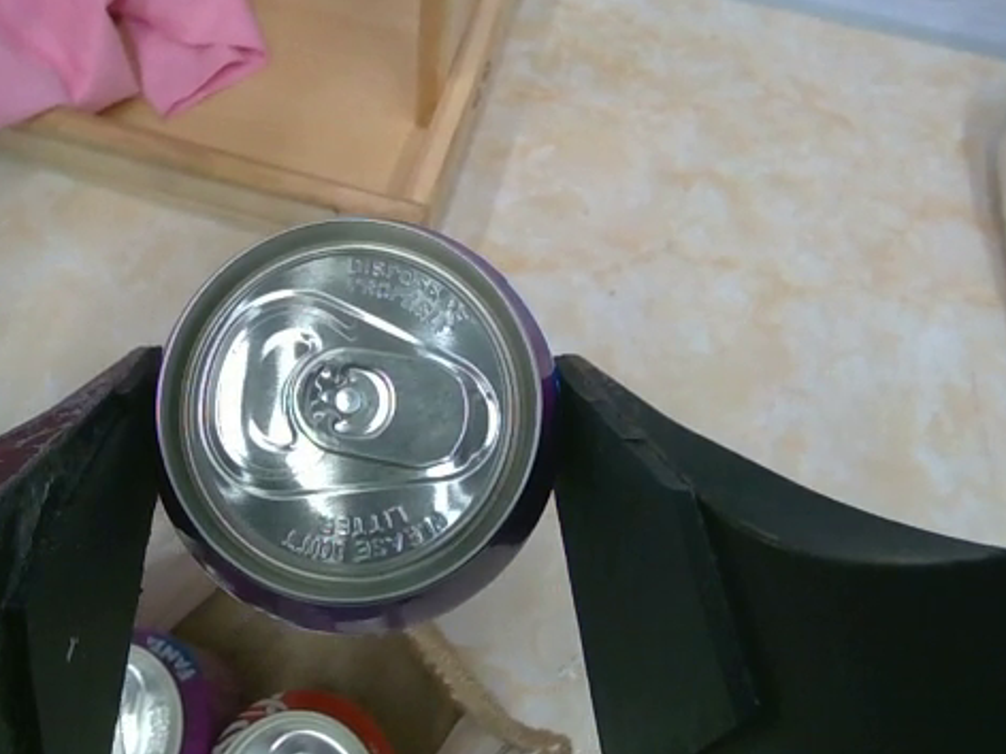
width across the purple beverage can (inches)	2.2
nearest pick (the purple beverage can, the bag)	purple beverage can
